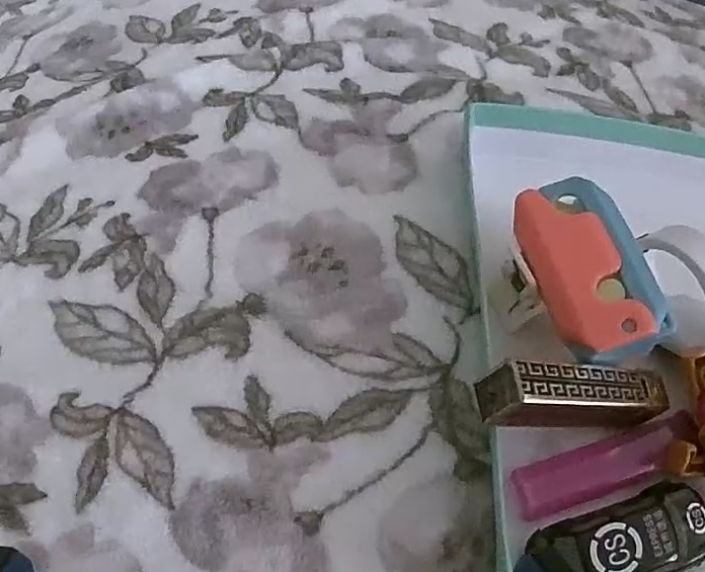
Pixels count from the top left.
[request] How far away does the spot at pixel 394,435 sit from the point where this was shot? Tell me briefly.
[reply] 22.1 centimeters or so.
[request] From this vantage point, how far off is the spot at pixel 242,530? Tell me briefly.
[reply] About 19.9 centimeters.
[request] What's the z-distance of the spot at pixel 377,174 from the camera? Tell me briefly.
[reply] The camera is 29.8 centimeters from the spot at pixel 377,174.
[request] Please report the distance between the lens and the spot at pixel 528,254. Tell me briefly.
[reply] Somewhere near 22.2 centimeters.
